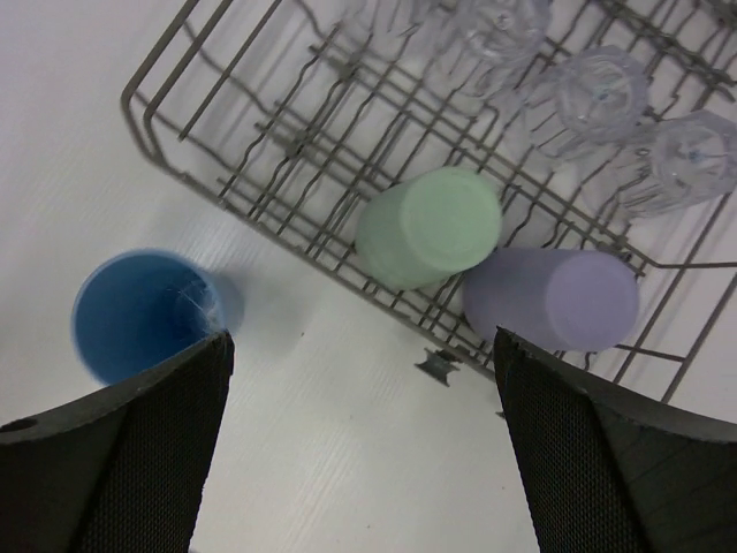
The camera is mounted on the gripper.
Toward the blue cup seen at (144, 315): must the green cup seen at (428, 226) shift left or right in the frame?
left
If a person carried the dish rack seen at (232, 173) to the green cup seen at (428, 226), would they be moving it farther from the camera or closer to the camera?
closer
Seen from the wrist camera, is moving the lilac cup seen at (553, 297) toward the blue cup seen at (144, 315) a move to the right or to the left?
left
